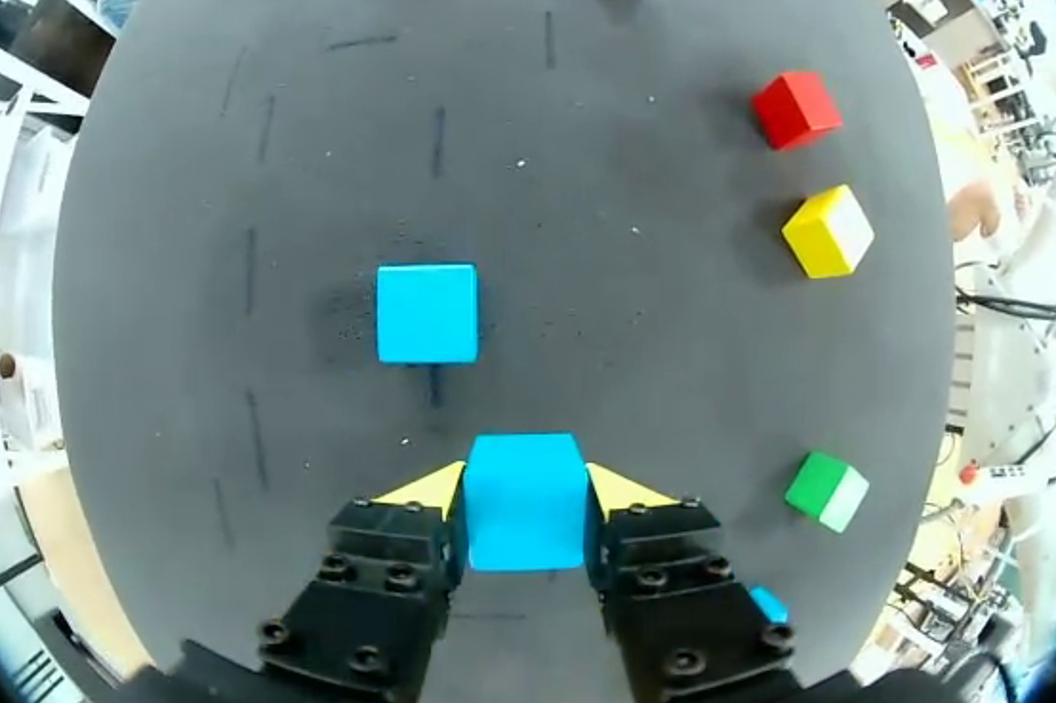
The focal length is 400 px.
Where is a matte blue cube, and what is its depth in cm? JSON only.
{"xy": [424, 300], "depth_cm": 11.9}
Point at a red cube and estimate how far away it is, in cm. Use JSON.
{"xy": [797, 113], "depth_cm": 13.3}
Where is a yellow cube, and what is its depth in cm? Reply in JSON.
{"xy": [826, 233], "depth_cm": 13.4}
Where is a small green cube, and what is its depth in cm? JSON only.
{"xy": [826, 490], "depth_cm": 13.8}
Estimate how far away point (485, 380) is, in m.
0.150
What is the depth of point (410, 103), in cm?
14.8
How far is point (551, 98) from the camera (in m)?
0.152
